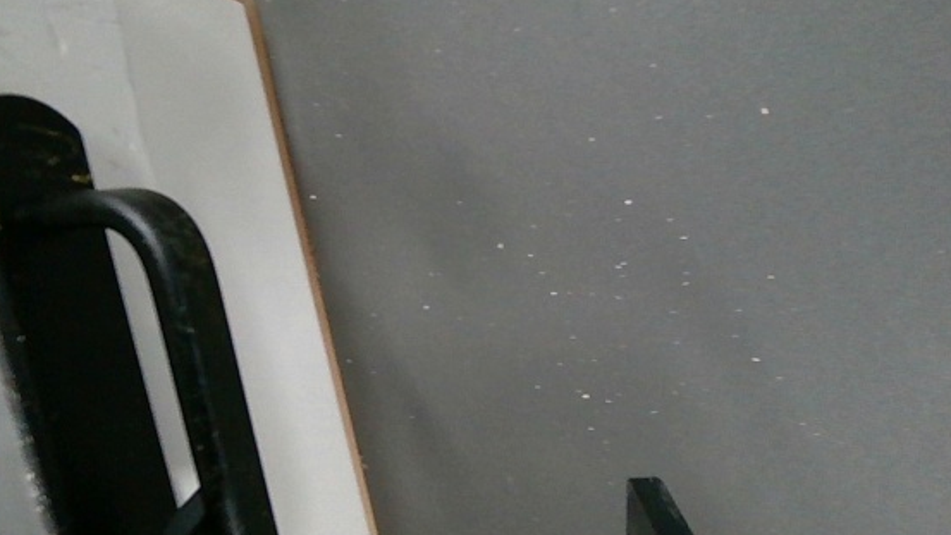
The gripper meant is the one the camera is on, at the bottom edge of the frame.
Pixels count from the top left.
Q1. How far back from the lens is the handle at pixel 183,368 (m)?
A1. 0.12m

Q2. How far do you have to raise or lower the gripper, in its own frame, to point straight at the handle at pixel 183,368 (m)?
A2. Up 0.05m

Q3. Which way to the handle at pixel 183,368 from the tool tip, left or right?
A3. Left

